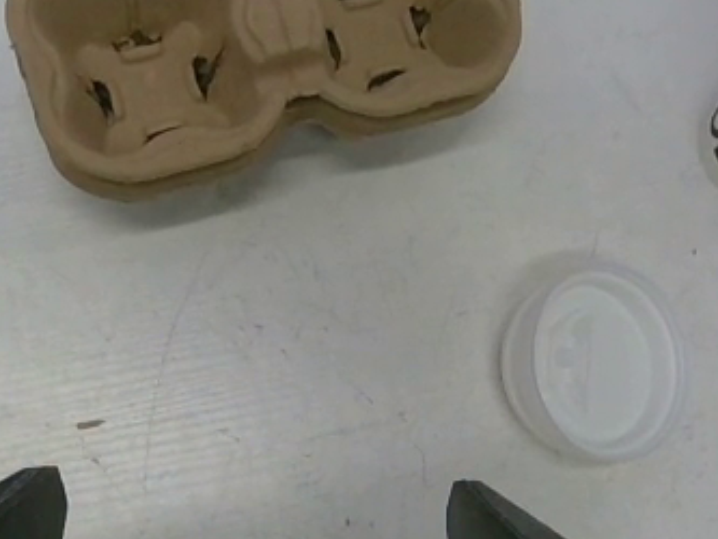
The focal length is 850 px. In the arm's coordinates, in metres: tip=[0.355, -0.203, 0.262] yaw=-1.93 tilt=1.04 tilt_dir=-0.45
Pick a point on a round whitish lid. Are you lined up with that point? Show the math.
Round whitish lid: pixel (594, 363)
Going straight down, the gripper lands at: (197, 510)
Offset right in the image: about 0.192 m
Offset up in the image: about 0.073 m
Image right, in the arm's axes = (cos(yaw), sin(yaw)) = (cos(-1.93), sin(-1.93)) = (-0.352, -0.936)
Image up, in the arm's axes = (-sin(yaw), cos(yaw)) = (0.936, -0.352)
Move = offset right * image right + offset up * image up = 0.192 * (-0.352, -0.936) + 0.073 * (0.936, -0.352) = (0.001, -0.205) m
New position = tip + move = (0.355, -0.203) + (0.001, -0.205) = (0.356, -0.408) m
Length of the move = sqrt(0.001^2 + (-0.205)^2) = 0.205 m
Lined up (within 0.02 m)? 0.205 >= 0.02, so no
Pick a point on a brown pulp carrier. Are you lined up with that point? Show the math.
Brown pulp carrier: pixel (171, 42)
Going straight down, the gripper lands at: (197, 510)
Offset right in the image: about -0.018 m
Offset up in the image: about 0.210 m
Image right, in the arm's axes = (cos(yaw), sin(yaw)) = (cos(-1.93), sin(-1.93)) = (-0.352, -0.936)
Image up, in the arm's axes = (-sin(yaw), cos(yaw)) = (0.936, -0.352)
Move = offset right * image right + offset up * image up = -0.018 * (-0.352, -0.936) + 0.210 * (0.936, -0.352) = (0.203, -0.057) m
New position = tip + move = (0.355, -0.203) + (0.203, -0.057) = (0.558, -0.260) m
Length of the move = sqrt(0.203^2 + (-0.057)^2) = 0.211 m
Lined up (within 0.02 m)? 0.211 >= 0.02, so no
